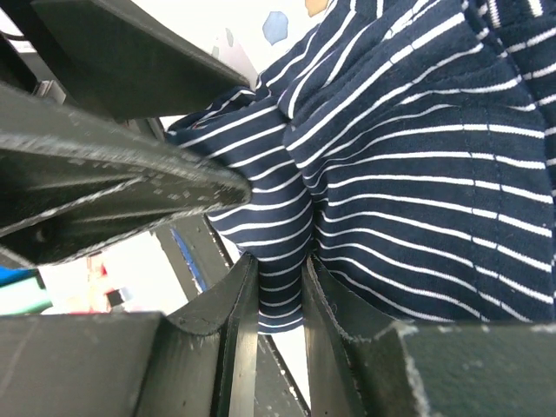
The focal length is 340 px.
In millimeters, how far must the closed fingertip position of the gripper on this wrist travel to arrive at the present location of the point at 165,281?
262

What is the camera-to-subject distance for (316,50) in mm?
104

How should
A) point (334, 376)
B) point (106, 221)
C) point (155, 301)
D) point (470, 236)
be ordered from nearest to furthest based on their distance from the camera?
point (334, 376), point (470, 236), point (106, 221), point (155, 301)

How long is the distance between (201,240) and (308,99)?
0.18 m

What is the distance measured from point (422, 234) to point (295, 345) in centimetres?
13.3

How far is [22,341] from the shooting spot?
32 millimetres

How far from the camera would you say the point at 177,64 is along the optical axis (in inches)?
4.90

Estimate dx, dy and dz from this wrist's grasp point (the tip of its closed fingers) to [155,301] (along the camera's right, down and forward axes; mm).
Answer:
(-168, 97, 295)

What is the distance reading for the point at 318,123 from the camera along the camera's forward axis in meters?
0.09

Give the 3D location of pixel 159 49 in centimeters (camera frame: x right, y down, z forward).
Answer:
(-4.4, -5.8, 11.9)

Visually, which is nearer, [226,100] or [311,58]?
[311,58]

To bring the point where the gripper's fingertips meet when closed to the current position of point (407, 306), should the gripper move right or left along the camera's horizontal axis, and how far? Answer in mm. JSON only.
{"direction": "right", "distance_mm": 39}

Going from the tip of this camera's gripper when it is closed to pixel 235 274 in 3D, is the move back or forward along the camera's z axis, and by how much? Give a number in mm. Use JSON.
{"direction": "back", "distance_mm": 40}

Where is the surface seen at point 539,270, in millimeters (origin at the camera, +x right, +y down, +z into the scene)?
(57, 13, 76)

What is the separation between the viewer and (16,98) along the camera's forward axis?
79 millimetres

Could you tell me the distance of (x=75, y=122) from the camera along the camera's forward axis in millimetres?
88

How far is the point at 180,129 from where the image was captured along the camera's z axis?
11.9 centimetres

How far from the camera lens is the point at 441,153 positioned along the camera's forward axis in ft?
0.28

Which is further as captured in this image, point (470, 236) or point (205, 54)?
point (205, 54)

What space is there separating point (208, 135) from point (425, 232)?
0.234ft

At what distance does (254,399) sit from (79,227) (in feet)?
0.71

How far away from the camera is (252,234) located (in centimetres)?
12.4

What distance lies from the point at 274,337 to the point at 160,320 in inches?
7.68

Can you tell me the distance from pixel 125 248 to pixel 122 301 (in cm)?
23.5

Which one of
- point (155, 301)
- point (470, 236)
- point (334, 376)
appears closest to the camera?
point (334, 376)

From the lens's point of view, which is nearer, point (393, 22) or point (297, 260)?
point (393, 22)

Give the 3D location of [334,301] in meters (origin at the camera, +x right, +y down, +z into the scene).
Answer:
(0.013, 0.022, 0.088)
